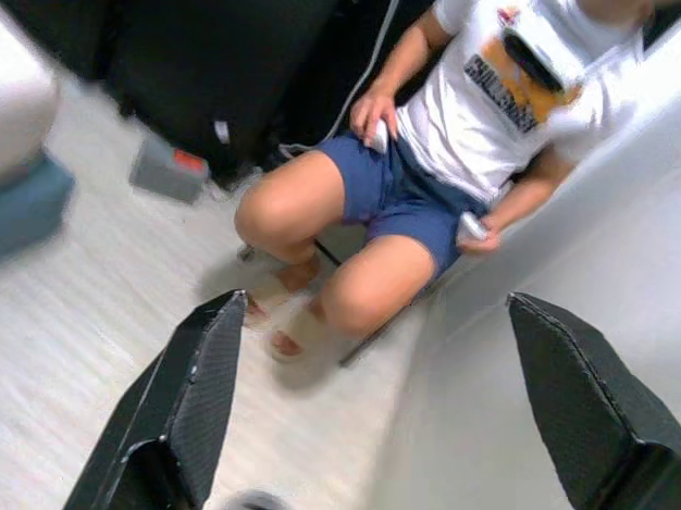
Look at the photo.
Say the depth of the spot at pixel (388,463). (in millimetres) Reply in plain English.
The distance from the camera to the spot at pixel (388,463) is 1024 millimetres.
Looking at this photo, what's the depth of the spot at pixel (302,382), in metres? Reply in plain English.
The spot at pixel (302,382) sits 1.092 metres from the camera.
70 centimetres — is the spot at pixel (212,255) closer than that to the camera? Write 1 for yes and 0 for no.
0
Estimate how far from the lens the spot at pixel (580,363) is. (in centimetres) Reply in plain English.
The spot at pixel (580,363) sits 8.3 centimetres from the camera.
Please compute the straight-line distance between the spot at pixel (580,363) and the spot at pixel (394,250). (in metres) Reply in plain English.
The distance of the spot at pixel (580,363) from the spot at pixel (394,250) is about 0.744 metres.
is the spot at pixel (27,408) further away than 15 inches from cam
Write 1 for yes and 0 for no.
1
